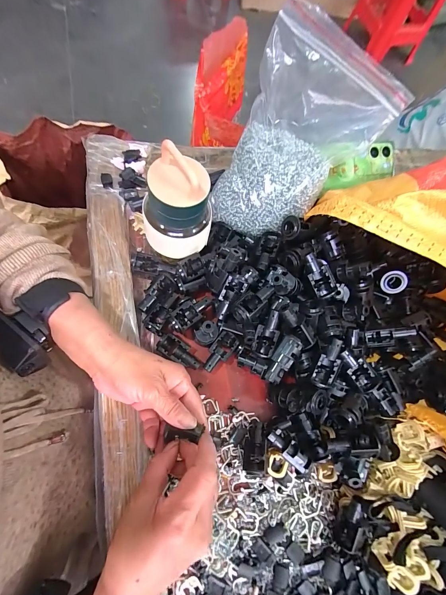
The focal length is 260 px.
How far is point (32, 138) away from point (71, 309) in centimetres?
57.8

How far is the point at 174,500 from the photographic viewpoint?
0.543 feet

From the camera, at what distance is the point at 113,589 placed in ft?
0.505

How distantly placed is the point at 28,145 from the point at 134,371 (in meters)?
0.648

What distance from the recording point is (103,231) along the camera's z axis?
1.089 ft

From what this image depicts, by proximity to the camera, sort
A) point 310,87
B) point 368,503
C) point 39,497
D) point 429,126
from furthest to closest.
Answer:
point 429,126
point 310,87
point 368,503
point 39,497

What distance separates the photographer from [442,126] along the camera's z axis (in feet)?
2.472

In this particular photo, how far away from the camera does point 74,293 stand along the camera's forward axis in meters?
0.248

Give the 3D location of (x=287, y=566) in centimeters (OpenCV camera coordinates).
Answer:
(6.4, 27.0, 23.4)

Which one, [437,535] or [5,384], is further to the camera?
[437,535]

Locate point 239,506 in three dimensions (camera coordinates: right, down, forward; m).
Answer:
(0.017, 0.224, 0.255)

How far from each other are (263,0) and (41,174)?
1998 mm

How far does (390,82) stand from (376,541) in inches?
18.82

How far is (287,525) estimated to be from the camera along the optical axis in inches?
9.85

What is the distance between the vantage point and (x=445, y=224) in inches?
11.08

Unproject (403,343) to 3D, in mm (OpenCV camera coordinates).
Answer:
(231, 62, 337)

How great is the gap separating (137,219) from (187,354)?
19.1 centimetres

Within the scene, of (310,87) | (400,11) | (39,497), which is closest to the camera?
(39,497)

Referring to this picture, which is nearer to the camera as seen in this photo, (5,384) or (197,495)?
(197,495)

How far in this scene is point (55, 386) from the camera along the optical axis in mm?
263

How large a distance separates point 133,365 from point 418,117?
1027mm

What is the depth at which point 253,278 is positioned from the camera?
0.314 metres

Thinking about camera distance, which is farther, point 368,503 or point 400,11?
point 400,11
